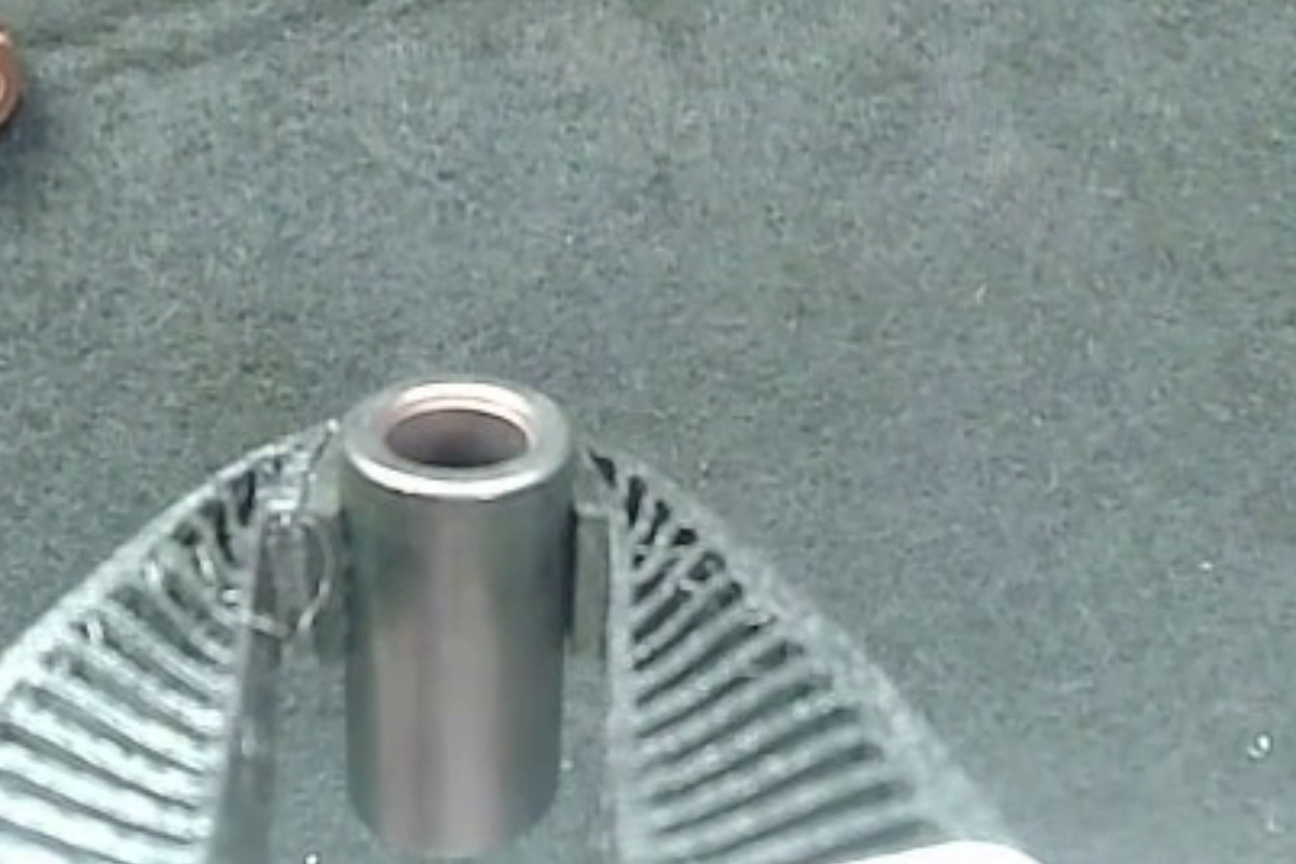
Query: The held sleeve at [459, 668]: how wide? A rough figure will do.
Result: 0.02 meters
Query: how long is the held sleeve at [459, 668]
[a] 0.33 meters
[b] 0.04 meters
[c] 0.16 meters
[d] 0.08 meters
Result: b
